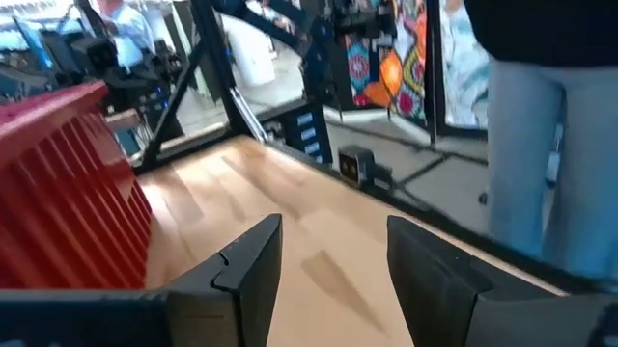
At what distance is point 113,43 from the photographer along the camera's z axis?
58.4 cm

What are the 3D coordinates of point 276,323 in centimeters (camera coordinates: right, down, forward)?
(-3.0, 12.8, 27.1)

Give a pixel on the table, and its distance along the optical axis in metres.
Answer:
(328, 231), 0.367 metres

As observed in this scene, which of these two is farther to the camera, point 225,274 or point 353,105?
point 353,105

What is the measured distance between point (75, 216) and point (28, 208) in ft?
0.18

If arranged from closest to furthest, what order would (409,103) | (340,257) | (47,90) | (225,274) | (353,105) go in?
(225,274) < (340,257) < (47,90) < (409,103) < (353,105)

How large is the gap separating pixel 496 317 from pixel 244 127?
0.76 meters

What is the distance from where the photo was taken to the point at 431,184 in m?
1.92

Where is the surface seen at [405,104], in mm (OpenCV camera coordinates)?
(792, -607, 2639)

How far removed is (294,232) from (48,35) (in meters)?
0.60

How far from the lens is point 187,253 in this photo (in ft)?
1.29

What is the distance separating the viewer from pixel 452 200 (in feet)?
5.67

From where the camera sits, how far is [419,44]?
7.208 feet

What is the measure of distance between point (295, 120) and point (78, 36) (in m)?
0.49

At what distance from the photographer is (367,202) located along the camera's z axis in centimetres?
40.2

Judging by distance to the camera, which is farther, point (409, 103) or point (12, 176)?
point (409, 103)

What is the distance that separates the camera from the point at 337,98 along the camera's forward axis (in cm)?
342.0

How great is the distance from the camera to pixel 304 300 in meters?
0.29
